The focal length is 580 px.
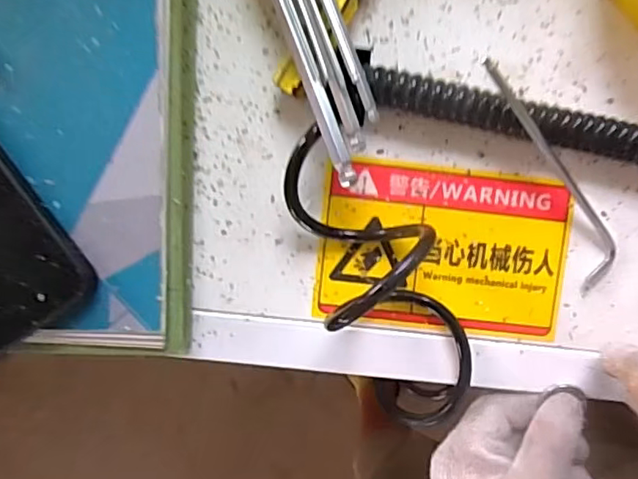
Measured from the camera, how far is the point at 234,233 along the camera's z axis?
362 mm

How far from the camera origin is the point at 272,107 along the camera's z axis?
34.4 centimetres

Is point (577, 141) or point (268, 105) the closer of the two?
point (577, 141)

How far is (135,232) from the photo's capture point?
1.068 ft

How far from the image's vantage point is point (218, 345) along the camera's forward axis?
37.5 centimetres

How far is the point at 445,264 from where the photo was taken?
34.6cm

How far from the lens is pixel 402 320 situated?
0.355m

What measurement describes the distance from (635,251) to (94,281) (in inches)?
12.09

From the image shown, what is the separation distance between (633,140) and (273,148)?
0.208 m

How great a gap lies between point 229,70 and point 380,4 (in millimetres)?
96

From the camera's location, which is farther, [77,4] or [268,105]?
[268,105]

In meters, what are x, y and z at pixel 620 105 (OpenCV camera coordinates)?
(0.178, -0.079, 0.313)

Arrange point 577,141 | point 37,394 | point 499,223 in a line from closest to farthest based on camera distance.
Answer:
point 577,141 < point 499,223 < point 37,394

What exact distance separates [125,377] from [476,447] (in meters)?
1.195

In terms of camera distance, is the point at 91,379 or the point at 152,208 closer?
the point at 152,208

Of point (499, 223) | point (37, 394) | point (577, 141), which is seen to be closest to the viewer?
point (577, 141)

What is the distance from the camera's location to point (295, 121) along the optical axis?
13.48 inches

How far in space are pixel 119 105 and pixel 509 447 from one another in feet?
0.978

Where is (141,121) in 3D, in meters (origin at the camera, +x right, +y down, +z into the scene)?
(-0.089, -0.063, 0.315)

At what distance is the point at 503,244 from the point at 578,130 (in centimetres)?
8.2

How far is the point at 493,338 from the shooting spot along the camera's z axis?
1.149ft

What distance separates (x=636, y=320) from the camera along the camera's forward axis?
337 millimetres

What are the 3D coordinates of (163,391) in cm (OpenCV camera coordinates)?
(-34.5, 34.3, 146.0)
